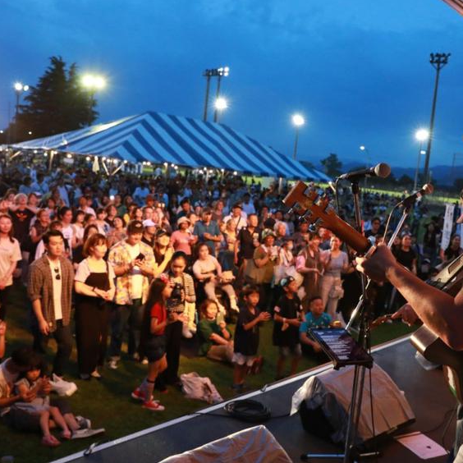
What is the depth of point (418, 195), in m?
2.51
